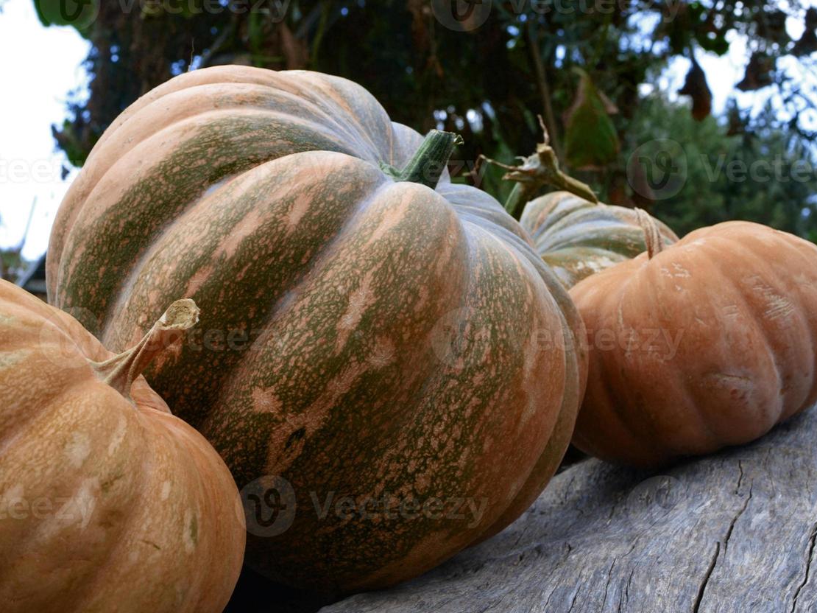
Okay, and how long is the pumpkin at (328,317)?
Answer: about 347 mm
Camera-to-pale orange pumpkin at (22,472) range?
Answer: about 664 mm
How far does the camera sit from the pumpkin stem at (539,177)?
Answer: about 1175 mm
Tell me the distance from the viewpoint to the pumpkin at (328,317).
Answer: about 794 mm
